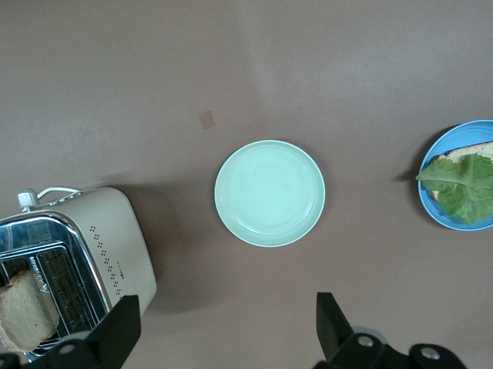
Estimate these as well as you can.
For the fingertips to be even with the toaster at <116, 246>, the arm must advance 0.308 m.
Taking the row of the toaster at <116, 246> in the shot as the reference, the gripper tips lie below it.
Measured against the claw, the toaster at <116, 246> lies left.
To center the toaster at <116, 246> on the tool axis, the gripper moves 0.202 m left and 0.059 m down.
